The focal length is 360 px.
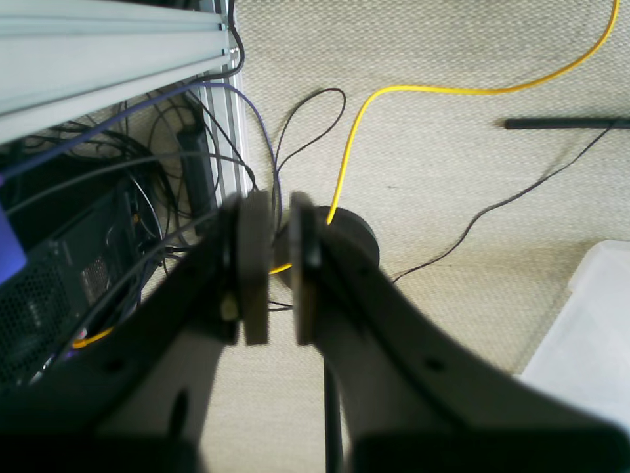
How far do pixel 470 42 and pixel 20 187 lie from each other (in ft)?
2.35

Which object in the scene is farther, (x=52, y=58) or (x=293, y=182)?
(x=293, y=182)

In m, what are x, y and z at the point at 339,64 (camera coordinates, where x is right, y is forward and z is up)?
(0.037, 0.575, 0.271)

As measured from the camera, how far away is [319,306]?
94 millimetres

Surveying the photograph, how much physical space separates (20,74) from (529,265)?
33.36 inches

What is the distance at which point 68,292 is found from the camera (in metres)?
0.45

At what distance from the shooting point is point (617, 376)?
67.4 centimetres

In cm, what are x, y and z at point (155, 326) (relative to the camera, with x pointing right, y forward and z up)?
(-3.0, 6.5, -1.7)

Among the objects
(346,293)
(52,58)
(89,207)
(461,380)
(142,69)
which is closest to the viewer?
(461,380)

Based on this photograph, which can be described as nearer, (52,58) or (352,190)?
(52,58)

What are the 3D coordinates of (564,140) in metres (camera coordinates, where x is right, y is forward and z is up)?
(0.413, 0.644, 0.160)

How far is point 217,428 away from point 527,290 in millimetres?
914

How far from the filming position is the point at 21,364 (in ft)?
1.25

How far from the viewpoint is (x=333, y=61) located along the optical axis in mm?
573

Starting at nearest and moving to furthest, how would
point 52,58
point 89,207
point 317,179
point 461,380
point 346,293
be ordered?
1. point 461,380
2. point 346,293
3. point 52,58
4. point 89,207
5. point 317,179

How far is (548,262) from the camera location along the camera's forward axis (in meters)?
0.77

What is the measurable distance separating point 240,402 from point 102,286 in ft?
2.04

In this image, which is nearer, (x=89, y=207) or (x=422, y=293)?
(x=89, y=207)

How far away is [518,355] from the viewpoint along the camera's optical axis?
0.90m

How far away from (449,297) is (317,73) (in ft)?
1.76

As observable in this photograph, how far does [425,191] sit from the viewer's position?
687 mm

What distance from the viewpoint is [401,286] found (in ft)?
2.62

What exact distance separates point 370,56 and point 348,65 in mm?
36
